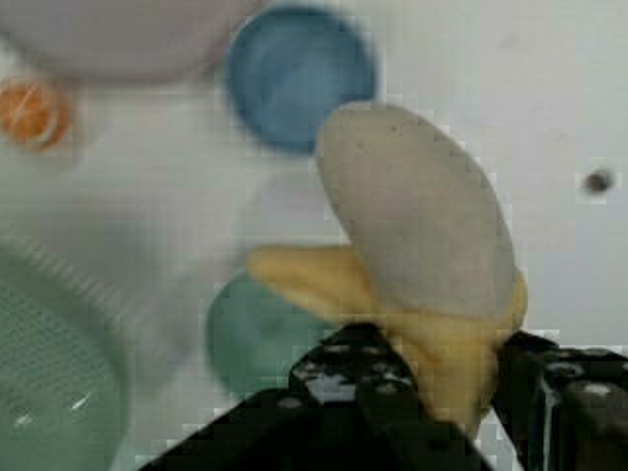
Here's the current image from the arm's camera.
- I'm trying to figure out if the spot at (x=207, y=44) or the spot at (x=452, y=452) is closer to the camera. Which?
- The closer one is the spot at (x=452, y=452).
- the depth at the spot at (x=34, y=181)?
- 48.4 centimetres.
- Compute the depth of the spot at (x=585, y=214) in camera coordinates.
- I'd say 48.4 centimetres.
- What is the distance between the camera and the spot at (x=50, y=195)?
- Looks like 48.2 centimetres.
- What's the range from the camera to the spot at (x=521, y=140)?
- The spot at (x=521, y=140) sits about 49.2 centimetres away.
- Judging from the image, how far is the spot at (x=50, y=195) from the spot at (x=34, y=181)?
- I'd say 1.7 centimetres.
